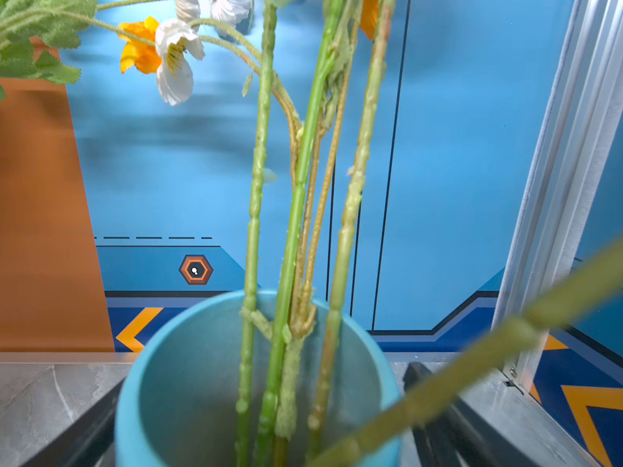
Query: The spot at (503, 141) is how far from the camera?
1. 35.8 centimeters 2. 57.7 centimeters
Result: 1
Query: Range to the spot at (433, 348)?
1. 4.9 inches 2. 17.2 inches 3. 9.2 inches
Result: 2
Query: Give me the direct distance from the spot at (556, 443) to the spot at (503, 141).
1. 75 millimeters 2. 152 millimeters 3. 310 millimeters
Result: 3
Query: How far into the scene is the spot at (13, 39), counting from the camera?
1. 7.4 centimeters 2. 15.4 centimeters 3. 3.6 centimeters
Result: 2
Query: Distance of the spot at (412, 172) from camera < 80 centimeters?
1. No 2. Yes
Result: 2
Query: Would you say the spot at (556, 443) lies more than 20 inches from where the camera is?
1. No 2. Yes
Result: 1
